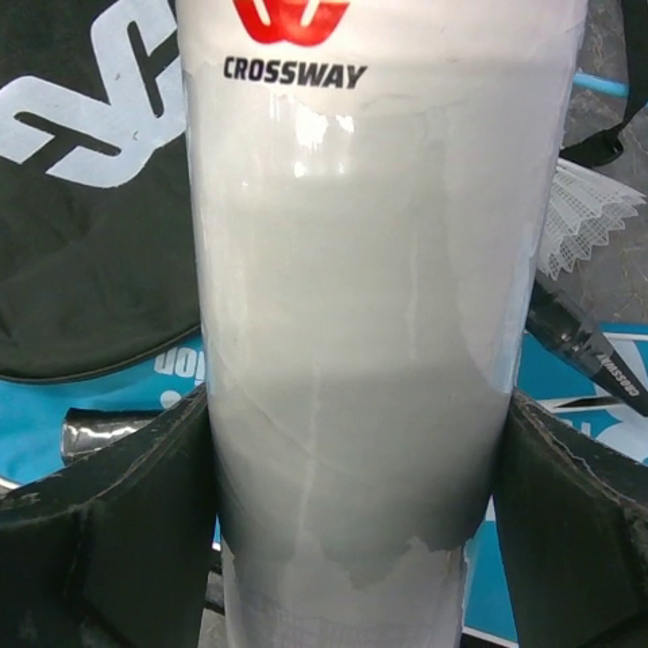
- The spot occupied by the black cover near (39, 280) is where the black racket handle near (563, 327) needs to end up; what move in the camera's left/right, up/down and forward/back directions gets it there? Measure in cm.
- Left: 24.3 cm; up: 2.2 cm; forward: 0.6 cm.
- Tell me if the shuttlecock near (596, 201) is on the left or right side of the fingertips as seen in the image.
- Right.
